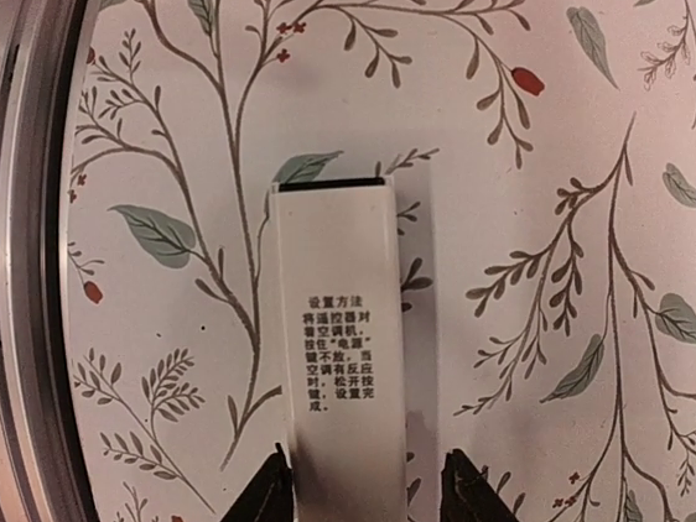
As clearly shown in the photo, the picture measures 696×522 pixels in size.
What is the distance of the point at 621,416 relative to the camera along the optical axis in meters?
0.113

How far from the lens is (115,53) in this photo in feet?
0.402

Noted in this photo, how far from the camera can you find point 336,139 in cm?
11.8

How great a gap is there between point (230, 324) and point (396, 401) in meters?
0.061

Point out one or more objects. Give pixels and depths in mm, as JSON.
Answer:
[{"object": "metal rail", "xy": [11, 269], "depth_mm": 126}, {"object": "remote control", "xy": [339, 355], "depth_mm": 92}]

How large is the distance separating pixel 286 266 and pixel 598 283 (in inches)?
3.65

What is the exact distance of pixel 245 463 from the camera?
121 mm

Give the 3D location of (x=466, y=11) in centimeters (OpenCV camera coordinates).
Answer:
(3.7, -8.0, 11.5)

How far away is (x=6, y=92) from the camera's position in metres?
0.129

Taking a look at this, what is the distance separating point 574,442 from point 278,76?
14.9 cm

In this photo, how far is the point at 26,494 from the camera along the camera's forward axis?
128 millimetres

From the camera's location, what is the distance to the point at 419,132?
0.117 m

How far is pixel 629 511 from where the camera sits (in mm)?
113

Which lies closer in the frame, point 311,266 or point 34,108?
point 311,266

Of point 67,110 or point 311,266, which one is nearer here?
point 311,266

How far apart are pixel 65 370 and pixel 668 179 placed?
0.233 metres

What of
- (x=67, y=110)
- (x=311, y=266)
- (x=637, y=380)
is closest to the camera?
(x=311, y=266)

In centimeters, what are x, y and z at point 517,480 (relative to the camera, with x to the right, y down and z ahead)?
(5.4, 7.1, 11.5)
